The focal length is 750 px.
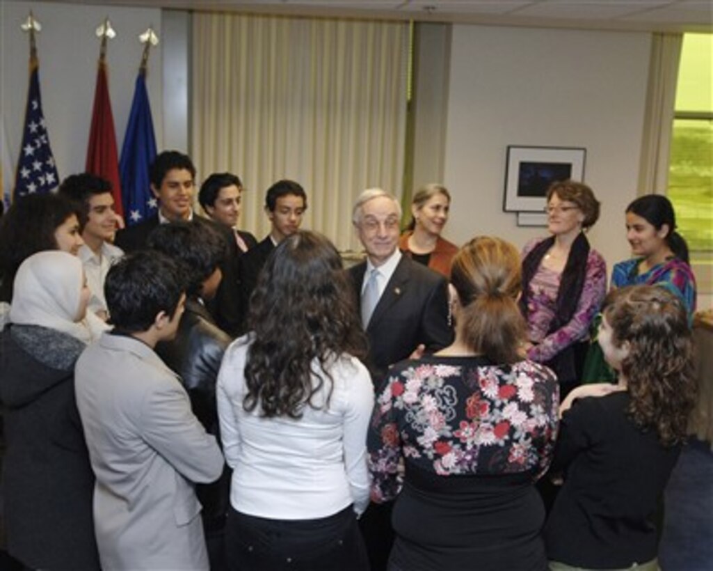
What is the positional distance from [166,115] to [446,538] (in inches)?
172

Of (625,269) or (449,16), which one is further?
(449,16)

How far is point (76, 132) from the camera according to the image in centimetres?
526

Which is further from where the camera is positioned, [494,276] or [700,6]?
[700,6]

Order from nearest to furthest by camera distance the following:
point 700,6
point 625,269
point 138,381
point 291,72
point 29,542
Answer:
point 138,381 → point 29,542 → point 625,269 → point 700,6 → point 291,72

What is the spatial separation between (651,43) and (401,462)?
16.7ft

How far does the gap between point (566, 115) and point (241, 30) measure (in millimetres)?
2544

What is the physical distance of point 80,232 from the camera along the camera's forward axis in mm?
3160

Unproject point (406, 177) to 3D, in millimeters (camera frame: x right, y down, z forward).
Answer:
(402, -867, 6039)

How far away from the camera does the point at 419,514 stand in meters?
1.78

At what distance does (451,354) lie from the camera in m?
1.75

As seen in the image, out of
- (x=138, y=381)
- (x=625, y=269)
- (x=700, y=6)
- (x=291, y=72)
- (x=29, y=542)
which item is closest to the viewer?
(x=138, y=381)

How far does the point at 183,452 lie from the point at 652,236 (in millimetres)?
2445

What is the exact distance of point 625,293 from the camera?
1.86m

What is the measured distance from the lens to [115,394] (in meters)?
1.77

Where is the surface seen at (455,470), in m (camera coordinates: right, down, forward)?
(0.23, 0.42, 1.71)

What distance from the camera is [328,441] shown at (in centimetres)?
180

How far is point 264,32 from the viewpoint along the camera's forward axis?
5574 mm

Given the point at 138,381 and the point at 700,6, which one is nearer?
the point at 138,381

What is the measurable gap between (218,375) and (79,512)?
663 mm

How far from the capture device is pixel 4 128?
16.7ft

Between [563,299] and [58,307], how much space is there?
2.21 metres

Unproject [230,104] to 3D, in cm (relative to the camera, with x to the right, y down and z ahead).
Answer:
(-94, -136, 564)
